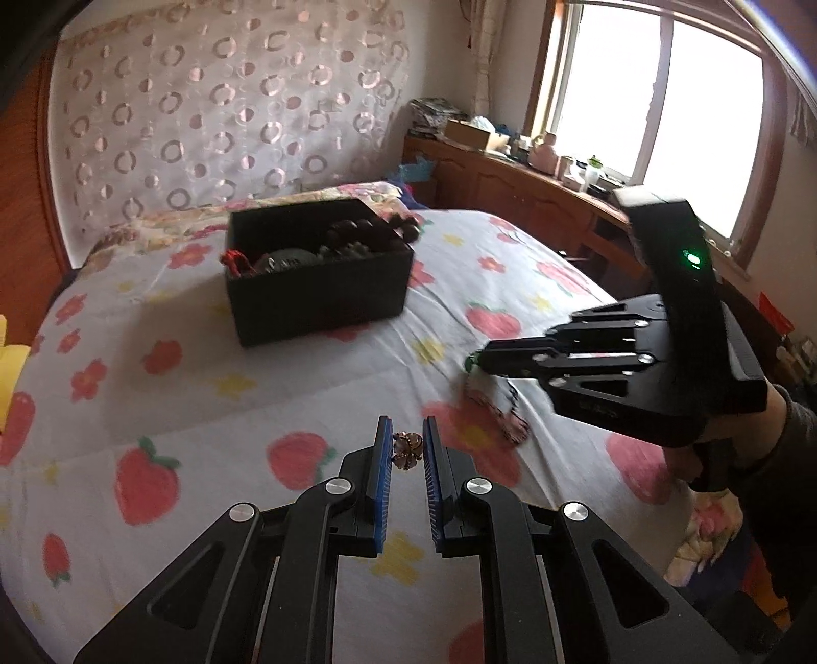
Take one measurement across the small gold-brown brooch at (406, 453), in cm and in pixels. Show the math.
Physical span ~ 1.6 cm
Edges: (406, 471), (408, 432)
Span in pixels = sqrt((408 - 406)**2 + (471 - 432)**2) = 39 px
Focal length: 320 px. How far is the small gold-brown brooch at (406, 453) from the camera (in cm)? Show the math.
Depth = focal length * physical span / span in pixels = 320 * 1.6 / 39 = 13.1 cm
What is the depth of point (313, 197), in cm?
118.8
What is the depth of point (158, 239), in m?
0.802
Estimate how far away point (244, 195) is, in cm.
166.3
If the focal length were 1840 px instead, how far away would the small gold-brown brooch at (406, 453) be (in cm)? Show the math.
Depth = focal length * physical span / span in pixels = 1840 * 1.6 / 39 = 75.5 cm
